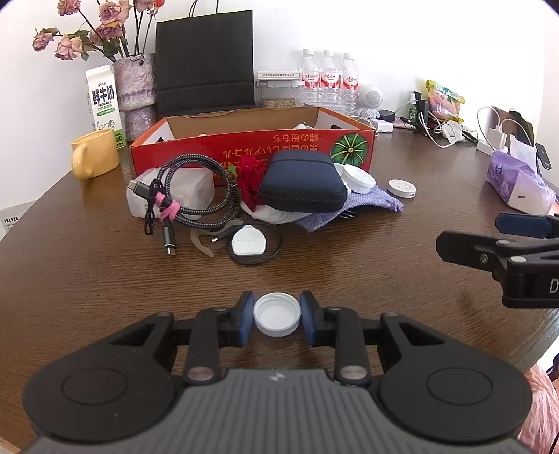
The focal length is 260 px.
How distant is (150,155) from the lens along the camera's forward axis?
28.4 centimetres

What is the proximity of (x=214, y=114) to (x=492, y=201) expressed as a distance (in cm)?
53.6

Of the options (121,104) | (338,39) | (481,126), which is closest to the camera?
(121,104)

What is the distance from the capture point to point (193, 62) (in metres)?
0.52

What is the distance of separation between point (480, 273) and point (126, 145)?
0.76m

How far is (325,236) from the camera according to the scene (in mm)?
241

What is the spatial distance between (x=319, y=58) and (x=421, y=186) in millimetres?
539

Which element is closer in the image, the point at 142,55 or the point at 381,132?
the point at 142,55

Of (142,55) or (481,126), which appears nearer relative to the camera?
(142,55)

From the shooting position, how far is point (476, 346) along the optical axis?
13.2cm

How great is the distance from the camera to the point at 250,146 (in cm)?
30.7

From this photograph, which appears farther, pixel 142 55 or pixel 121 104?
pixel 121 104

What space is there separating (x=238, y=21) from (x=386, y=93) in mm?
531

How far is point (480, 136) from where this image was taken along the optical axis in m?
0.77

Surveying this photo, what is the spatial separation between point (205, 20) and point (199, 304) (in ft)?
2.17

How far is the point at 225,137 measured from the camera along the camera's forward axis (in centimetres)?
29.4

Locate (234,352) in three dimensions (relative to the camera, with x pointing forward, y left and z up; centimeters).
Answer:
(14.4, 2.6, -7.2)

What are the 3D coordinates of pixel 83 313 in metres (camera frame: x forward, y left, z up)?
(0.156, 0.153, -0.063)

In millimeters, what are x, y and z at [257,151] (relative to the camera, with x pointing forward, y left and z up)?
(312, 26, 102)

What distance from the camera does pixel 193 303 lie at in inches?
6.86

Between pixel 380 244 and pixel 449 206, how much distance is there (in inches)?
6.27

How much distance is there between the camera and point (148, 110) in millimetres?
578

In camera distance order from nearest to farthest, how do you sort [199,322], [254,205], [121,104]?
[199,322]
[254,205]
[121,104]
